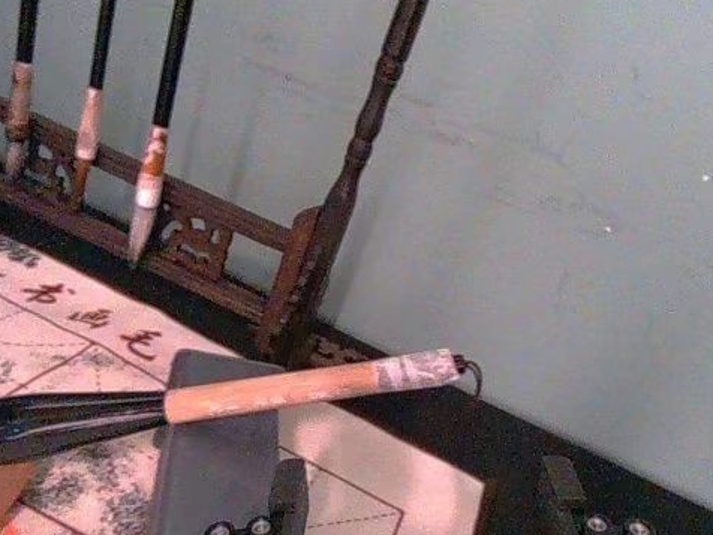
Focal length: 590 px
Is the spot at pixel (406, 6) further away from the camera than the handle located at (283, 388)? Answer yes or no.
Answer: Yes.
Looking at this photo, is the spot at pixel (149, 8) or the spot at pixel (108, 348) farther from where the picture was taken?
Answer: The spot at pixel (149, 8).
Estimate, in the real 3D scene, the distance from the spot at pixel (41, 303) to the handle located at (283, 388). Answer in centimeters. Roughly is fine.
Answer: Roughly 22 cm.
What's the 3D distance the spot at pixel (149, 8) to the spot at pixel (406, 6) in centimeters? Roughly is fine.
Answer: Roughly 26 cm.
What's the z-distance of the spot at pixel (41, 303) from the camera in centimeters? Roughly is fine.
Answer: Roughly 37 cm.
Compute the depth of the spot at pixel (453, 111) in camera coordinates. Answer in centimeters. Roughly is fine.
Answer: Roughly 39 cm.
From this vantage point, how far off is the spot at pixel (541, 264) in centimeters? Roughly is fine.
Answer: Roughly 40 cm.
